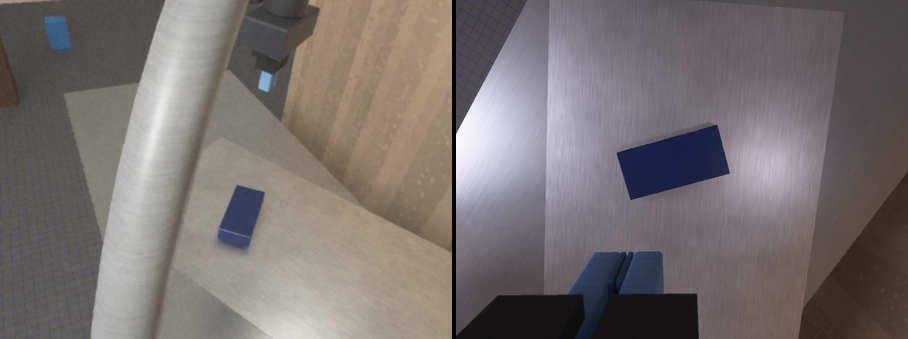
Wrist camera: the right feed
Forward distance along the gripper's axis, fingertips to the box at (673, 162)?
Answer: 259 millimetres.
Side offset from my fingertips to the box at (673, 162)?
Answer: 2 millimetres to the right.
